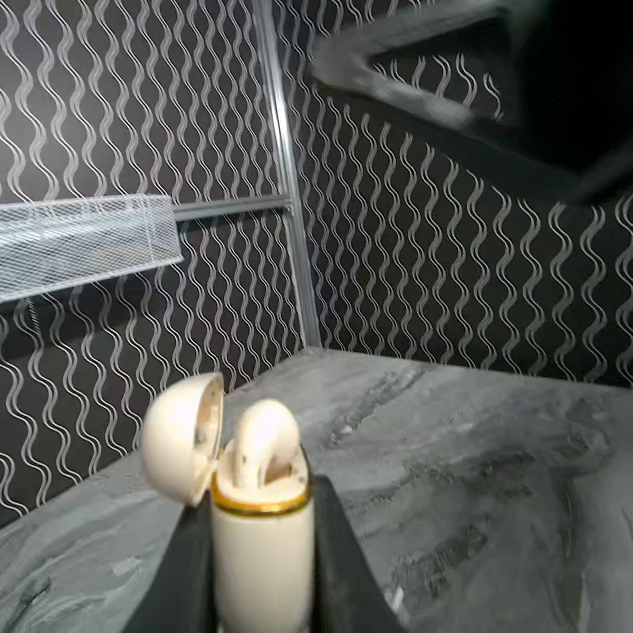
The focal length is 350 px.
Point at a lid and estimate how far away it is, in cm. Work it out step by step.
Location: (183, 420)
Edges: (142, 431), (219, 440)
Apparent span = sqrt((219 - 142)**2 + (440 - 431)**2) = 78 px
Real span ~ 1.9 cm
Distance = focal length * real span / apparent span = 350 * 1.9 / 78 = 8.5 cm
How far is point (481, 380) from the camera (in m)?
0.663
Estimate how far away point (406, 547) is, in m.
0.373
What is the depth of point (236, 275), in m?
0.887
